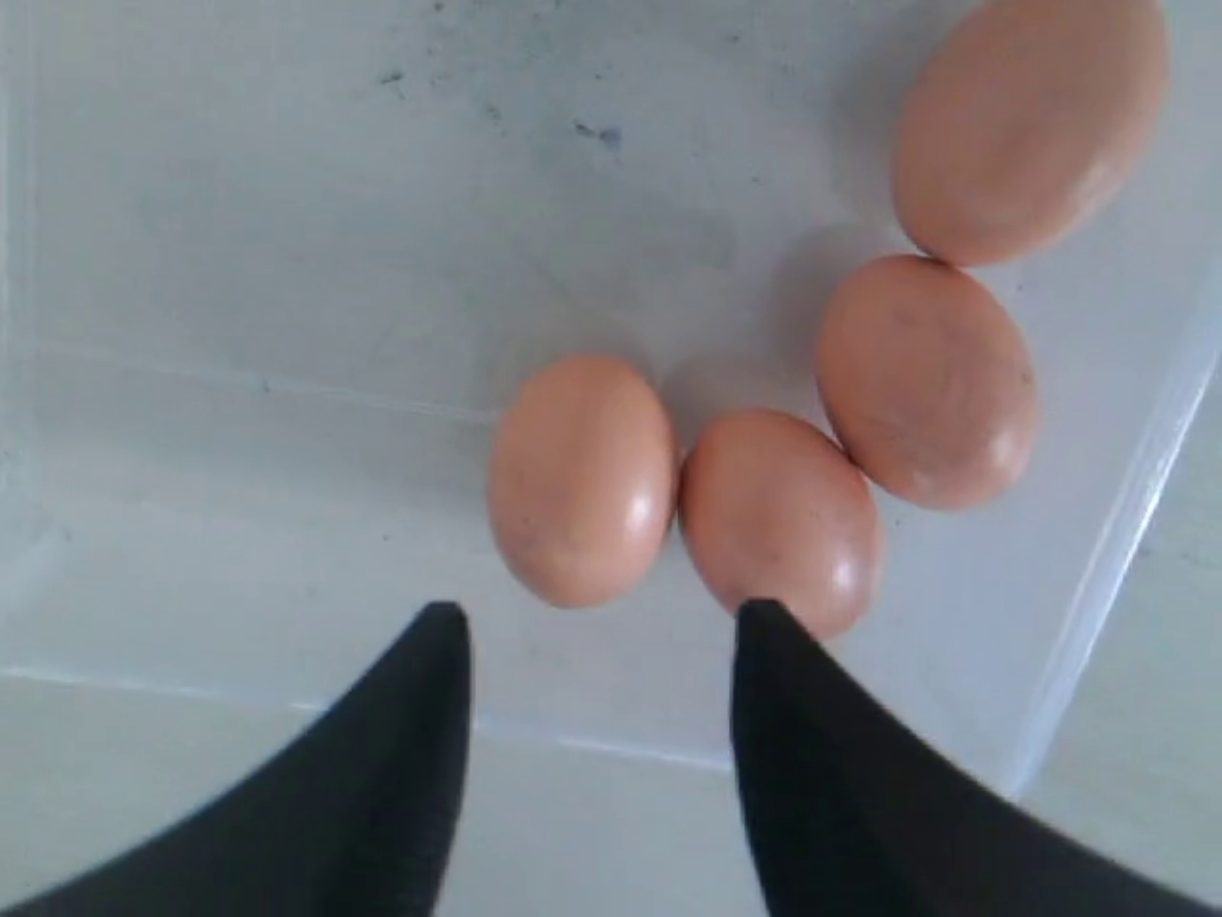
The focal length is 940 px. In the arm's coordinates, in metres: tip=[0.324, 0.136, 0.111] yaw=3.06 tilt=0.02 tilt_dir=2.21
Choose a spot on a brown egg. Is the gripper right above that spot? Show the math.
Brown egg: pixel (1028, 119)
Spot straight below the gripper: (596, 444)
Offset right in the picture ≈ 0.076 m
Offset up in the picture ≈ 0.064 m
Picture right, in the arm's axes = (cos(yaw), sin(yaw)) = (cos(3.06), sin(3.06)) = (-0.997, 0.082)
Picture up, in the arm's axes = (-sin(yaw), cos(yaw)) = (-0.082, -0.997)
Move = offset right × picture right + offset up × picture up = 0.076 × (-0.997, 0.082) + 0.064 × (-0.082, -0.997) = (-0.081, -0.058) m
New position = tip + move = (0.324, 0.136) + (-0.081, -0.058) = (0.243, 0.078) m
Distance to move = √((-0.081)² + (-0.058)²) = 0.100 m
Lined up (within 0.02 m)? 0.100 ≥ 0.02, so no
